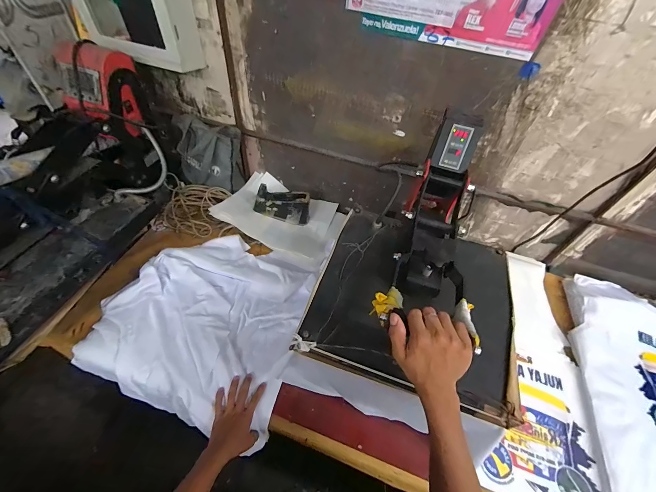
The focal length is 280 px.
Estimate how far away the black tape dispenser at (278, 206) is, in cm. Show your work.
Endpoints: (255, 198), (309, 210)
Real size ≈ 20.8 cm
Size in the image = √((309 − 255)² + (210 − 198)²) = 55 px
Depth = focal length × real size ÷ size in the image = 280 × 20.8 ÷ 55 = 105.9 cm
